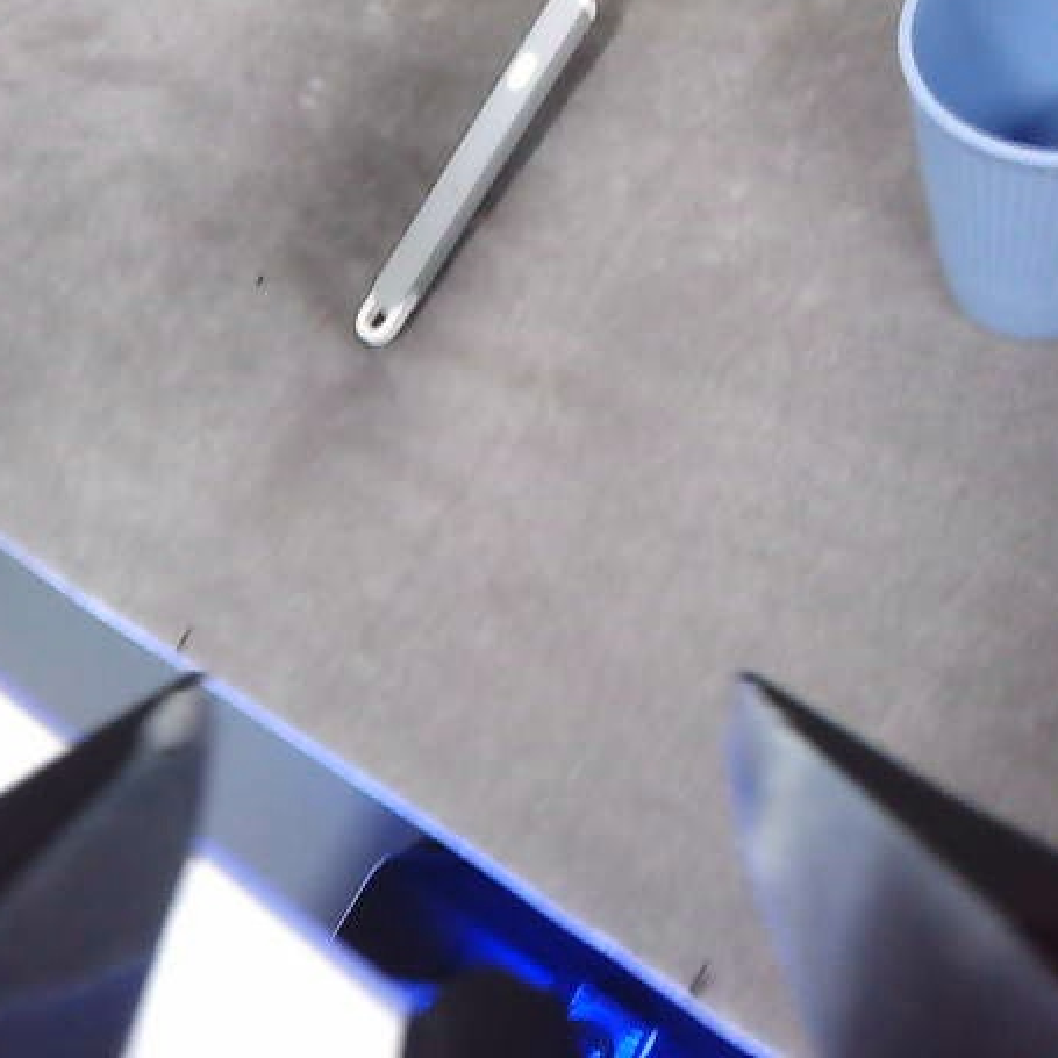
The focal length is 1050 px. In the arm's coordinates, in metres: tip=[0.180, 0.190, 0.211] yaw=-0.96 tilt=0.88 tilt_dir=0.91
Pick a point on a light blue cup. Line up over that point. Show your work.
Light blue cup: at (1047, 52)
Going straight down, the gripper lands at: (698, 876)
Error right in the picture ≈ 0.125 m
Error up in the picture ≈ 0.207 m
Picture right, in the arm's axes = (cos(yaw), sin(yaw)) = (cos(-0.96), sin(-0.96)) = (0.574, -0.819)
Picture up, in the arm's axes = (-sin(yaw), cos(yaw)) = (0.819, 0.574)
Move = error right × picture right + error up × picture up = 0.125 × (0.574, -0.819) + 0.207 × (0.819, 0.574) = (0.241, 0.016) m
Target = tip + move = (0.180, 0.190) + (0.241, 0.016) = (0.421, 0.206) m
Distance to move = √(0.241² + 0.016²) = 0.242 m
Lined up already (within 0.02 m)? 0.242 ≥ 0.02, so no
